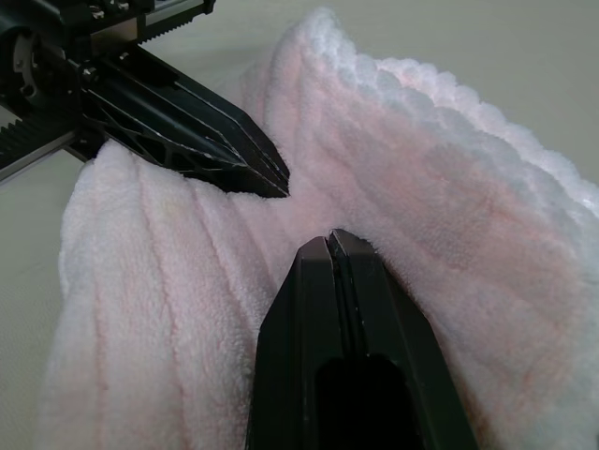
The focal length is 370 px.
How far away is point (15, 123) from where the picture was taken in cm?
11.1

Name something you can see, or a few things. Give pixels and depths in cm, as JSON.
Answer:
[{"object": "towel", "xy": [448, 225], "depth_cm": 6.9}]

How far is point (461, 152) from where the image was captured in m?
0.070

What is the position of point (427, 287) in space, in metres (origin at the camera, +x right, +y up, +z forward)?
(0.025, -0.012, 0.071)

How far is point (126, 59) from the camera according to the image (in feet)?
0.387

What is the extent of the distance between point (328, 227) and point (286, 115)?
3.8 centimetres

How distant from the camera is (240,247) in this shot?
9.7 cm

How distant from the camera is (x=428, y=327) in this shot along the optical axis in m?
0.061

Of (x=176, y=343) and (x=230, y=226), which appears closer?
(x=176, y=343)

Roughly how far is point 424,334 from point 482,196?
0.087 ft

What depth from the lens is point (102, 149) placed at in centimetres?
11.8

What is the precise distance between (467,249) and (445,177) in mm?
14

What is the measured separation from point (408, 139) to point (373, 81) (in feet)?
0.080

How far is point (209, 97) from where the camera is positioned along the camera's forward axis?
11.7 cm

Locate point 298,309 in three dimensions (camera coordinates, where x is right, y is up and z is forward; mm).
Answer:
(1, -14, 63)

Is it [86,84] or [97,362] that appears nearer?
[97,362]

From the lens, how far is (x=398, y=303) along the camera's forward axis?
0.065m
